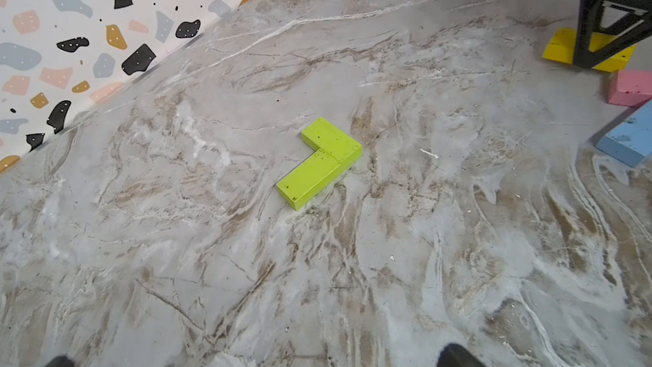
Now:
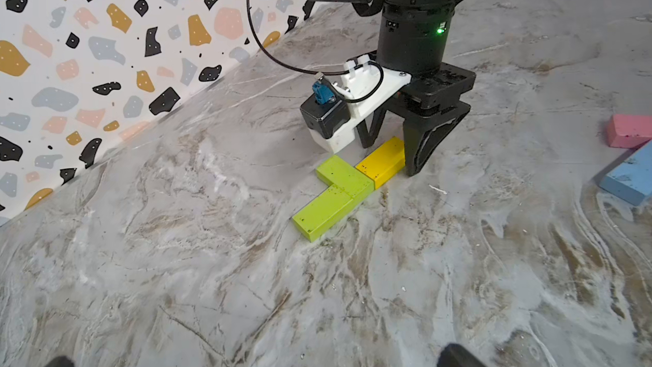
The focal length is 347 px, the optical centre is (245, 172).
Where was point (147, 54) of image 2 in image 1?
[117, 5]
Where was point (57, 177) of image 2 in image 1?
[23, 143]
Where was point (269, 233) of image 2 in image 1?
[251, 201]
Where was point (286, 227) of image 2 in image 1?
[270, 195]
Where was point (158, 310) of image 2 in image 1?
[135, 284]
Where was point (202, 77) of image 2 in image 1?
[179, 33]
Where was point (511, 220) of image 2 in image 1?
[504, 184]
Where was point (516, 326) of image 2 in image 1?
[507, 295]
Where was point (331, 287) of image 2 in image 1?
[316, 257]
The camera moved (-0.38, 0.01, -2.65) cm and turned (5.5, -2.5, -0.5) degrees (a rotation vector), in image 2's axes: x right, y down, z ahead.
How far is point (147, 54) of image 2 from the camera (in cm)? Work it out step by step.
Match in image 1: (117, 5)
Lens distortion: small, but non-square pixels can throw off triangulation
Depth by eye ≈ 55.5 cm
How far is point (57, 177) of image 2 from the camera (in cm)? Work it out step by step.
Match in image 1: (23, 143)
Lens distortion: small
Corrected for the turn = (23, 143) rotated by (-5.5, 2.5, 0.5) degrees = (45, 175)
Disparity in x = 45 - 57 = -12 px
Pixels from centre = 45 - 245 = -200 px
Depth = (focal length * move right - pixels from centre * move ahead) / disparity = (347 * (-0.38) - (-200) * (-2.65)) / (-12) = (-131.86 - 530) / (-12) = -661.86 / (-12) = 55.2 cm
